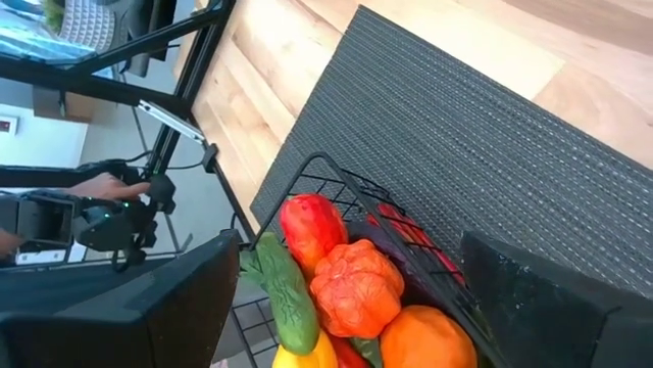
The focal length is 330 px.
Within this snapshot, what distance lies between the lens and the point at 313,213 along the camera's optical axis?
306 mm

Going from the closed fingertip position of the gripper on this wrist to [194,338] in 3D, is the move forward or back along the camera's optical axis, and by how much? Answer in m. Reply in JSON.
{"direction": "back", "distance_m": 0.034}

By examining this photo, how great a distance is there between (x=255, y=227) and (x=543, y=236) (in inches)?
16.32

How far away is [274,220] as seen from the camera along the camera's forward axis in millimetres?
524

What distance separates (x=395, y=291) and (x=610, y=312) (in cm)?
21.6

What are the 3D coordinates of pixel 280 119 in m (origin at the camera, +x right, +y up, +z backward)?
(-0.070, 0.109, -0.536)

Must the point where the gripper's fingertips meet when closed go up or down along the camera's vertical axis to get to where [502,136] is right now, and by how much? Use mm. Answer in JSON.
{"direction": "up", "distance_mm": 65}

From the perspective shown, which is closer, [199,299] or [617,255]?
[199,299]

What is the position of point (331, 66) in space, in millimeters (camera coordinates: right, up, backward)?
(11, 168, -465)

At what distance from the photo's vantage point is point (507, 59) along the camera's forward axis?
307 millimetres

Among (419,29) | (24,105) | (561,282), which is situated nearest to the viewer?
(561,282)

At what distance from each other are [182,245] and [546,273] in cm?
285.1

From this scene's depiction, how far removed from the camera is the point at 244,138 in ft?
1.989

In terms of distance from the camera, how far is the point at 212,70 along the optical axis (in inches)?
28.03

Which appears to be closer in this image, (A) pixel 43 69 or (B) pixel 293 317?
(B) pixel 293 317

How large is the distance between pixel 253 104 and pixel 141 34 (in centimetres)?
46.3

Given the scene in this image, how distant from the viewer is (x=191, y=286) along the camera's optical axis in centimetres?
7.2

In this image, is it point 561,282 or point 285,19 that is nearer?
point 561,282

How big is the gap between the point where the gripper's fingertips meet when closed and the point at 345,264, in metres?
0.166

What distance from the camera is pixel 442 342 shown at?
244 millimetres

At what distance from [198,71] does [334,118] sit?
430mm

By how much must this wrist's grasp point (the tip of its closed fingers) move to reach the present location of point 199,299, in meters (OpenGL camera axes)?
(-0.039, -0.008, 0.033)

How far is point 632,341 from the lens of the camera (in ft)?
0.177

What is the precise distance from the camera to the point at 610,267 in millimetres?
247

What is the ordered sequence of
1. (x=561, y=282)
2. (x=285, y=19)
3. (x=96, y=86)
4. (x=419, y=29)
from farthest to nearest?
1. (x=96, y=86)
2. (x=285, y=19)
3. (x=419, y=29)
4. (x=561, y=282)

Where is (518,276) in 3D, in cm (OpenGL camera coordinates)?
(4.7, -2.2, -7.9)

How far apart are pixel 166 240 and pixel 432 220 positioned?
9.515ft
